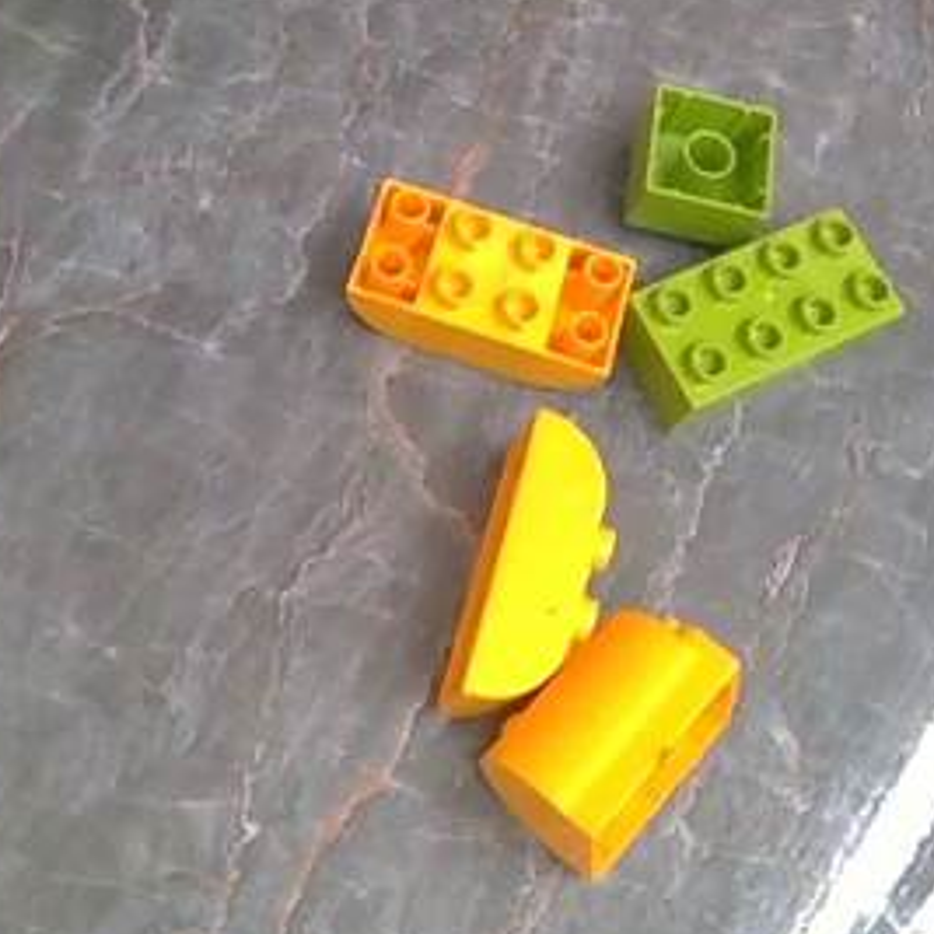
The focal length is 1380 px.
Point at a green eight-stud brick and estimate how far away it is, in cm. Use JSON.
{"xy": [771, 316], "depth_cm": 33.0}
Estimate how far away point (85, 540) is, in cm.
30.6
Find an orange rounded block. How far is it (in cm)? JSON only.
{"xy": [613, 736], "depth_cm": 26.9}
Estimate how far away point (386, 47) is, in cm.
36.9
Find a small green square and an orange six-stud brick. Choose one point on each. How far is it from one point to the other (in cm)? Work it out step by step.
Small green square: at (701, 159), depth ≈ 35.0 cm
Orange six-stud brick: at (491, 278), depth ≈ 32.3 cm
Offset across the image ≈ 6.4 cm
Depth offset = 35.0 - 32.3 = 2.7 cm
Distance = √(offset across the image² + depth offset²) = √(6.4² + 2.7²) = 6.9 cm
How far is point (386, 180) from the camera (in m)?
0.352
